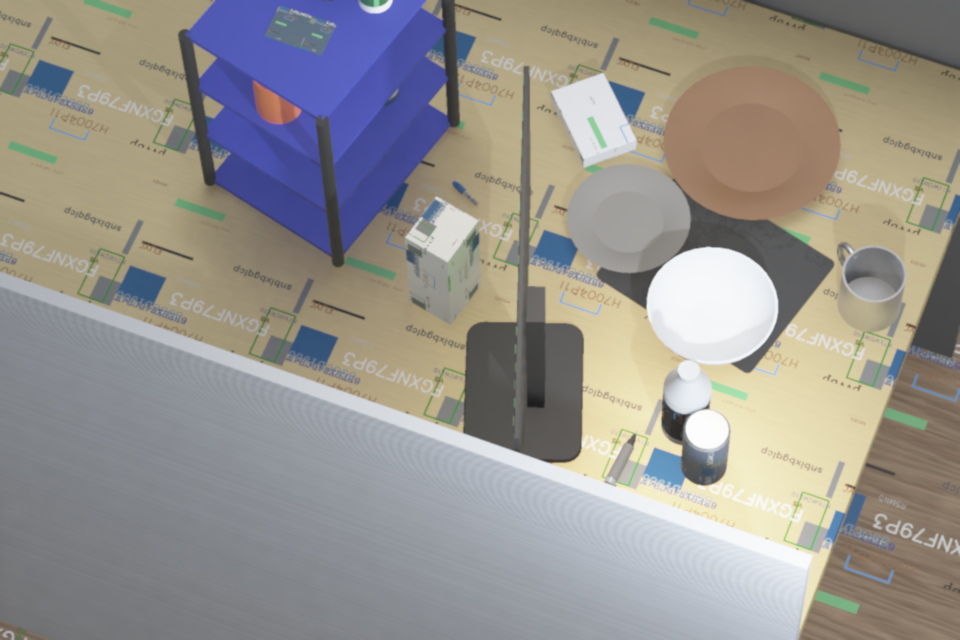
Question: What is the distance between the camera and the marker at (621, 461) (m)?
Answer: 4.97

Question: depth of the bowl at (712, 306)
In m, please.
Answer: 5.09

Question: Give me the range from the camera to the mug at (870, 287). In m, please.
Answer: 5.10

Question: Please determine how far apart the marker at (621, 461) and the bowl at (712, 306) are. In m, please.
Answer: 0.29

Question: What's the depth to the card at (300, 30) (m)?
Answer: 4.84

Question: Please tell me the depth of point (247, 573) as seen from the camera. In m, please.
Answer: 5.25

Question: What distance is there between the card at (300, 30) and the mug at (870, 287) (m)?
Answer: 0.93

